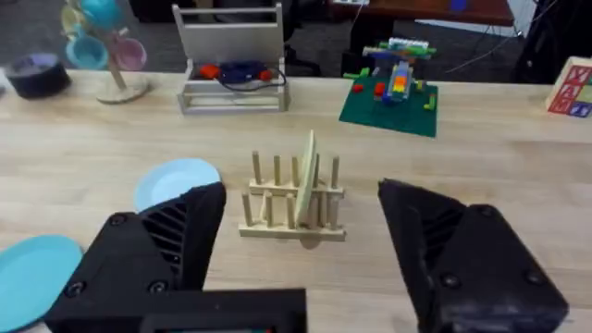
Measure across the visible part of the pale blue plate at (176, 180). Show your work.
Physical size ~ 10.9 cm
Opposite edges: (134, 193), (211, 164)
Size in the image = sqrt((211 - 134)**2 + (193 - 164)**2) = 82 px
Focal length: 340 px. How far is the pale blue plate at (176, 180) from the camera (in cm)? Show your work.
Distance = focal length * physical size / size in the image = 340 * 10.9 / 82 = 45.2 cm
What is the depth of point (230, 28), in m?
0.59
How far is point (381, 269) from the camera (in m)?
0.38
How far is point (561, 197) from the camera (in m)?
0.46
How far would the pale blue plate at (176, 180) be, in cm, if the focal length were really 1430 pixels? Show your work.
Distance = focal length * physical size / size in the image = 1430 * 10.9 / 82 = 190.1 cm
